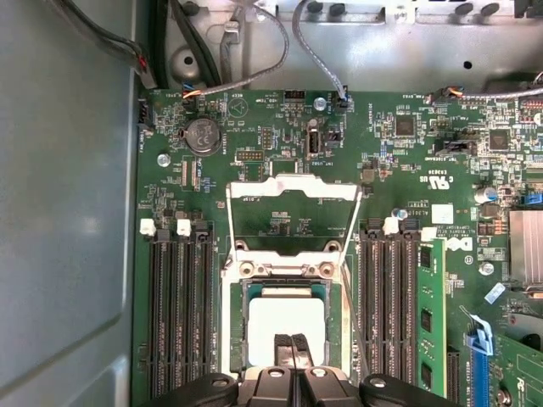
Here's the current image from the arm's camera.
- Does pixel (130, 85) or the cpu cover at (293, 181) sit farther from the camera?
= pixel (130, 85)
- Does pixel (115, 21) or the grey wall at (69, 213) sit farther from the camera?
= pixel (115, 21)
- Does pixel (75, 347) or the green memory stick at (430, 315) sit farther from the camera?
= green memory stick at (430, 315)
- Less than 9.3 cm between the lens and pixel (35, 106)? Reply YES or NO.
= NO
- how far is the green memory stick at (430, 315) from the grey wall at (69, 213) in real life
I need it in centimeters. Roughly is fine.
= 18
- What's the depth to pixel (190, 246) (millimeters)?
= 196
